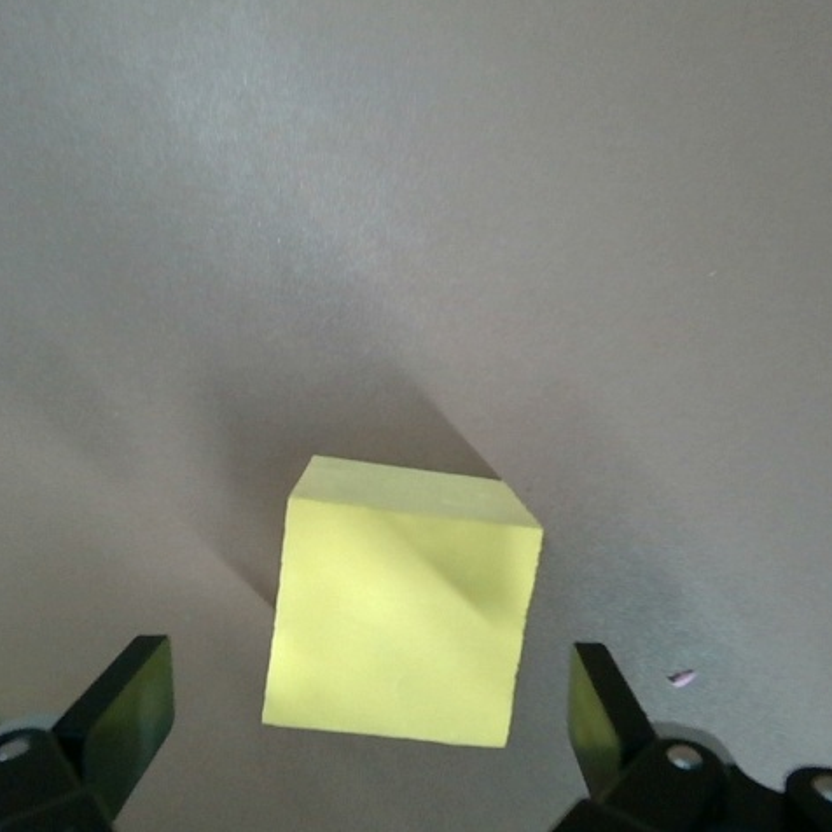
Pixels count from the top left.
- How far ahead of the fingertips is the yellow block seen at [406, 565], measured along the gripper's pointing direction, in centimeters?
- Ignoring sideways offset, the yellow block seen at [406, 565] is ahead of the fingertips along the tool axis by 0.6 cm.
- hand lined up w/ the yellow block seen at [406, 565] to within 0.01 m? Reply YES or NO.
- NO.
